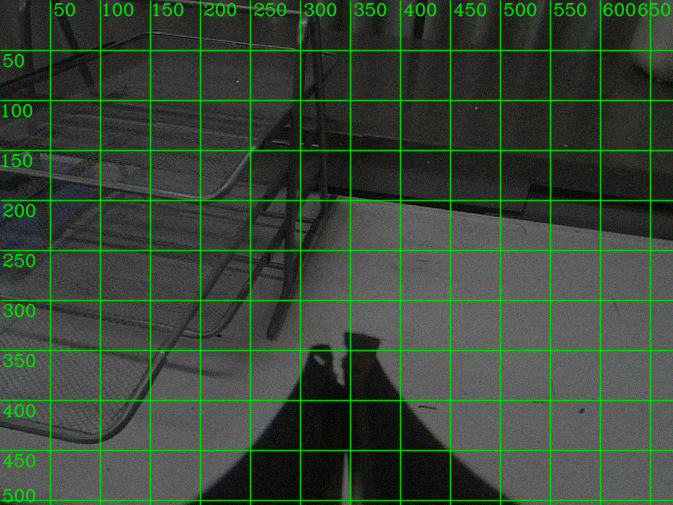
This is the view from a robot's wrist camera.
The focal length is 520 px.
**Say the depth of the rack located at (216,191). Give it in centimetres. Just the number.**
38.5

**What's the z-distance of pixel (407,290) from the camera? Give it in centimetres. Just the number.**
56.2

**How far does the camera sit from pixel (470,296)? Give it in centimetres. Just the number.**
55.7

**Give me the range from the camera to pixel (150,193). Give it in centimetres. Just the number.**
39.1

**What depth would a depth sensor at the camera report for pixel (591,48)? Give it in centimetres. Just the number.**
116.4

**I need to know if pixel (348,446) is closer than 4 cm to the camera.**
no

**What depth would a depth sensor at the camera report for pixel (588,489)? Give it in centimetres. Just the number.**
37.8

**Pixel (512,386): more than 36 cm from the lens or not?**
yes

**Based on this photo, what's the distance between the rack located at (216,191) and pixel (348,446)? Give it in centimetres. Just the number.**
31.3

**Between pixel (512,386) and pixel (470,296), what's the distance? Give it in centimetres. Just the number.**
12.1

